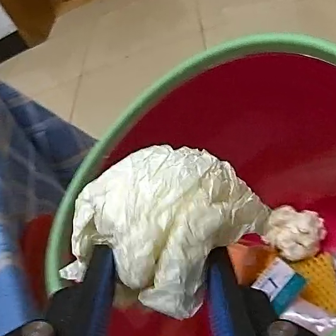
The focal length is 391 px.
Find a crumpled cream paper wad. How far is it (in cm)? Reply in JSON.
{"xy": [167, 223], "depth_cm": 11.1}
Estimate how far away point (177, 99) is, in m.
0.312
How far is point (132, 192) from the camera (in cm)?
11.5
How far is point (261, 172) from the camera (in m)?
0.377
